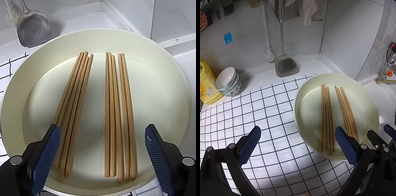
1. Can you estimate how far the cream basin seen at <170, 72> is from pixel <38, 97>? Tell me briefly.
It comes to 23.9 cm.
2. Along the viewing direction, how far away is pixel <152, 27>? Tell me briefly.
28.6 cm from the camera.
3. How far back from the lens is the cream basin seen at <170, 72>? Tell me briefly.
25.9 cm or so.
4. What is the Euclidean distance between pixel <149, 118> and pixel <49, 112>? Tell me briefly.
About 16.8 cm apart.
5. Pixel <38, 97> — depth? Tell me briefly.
It's about 30.3 cm away.
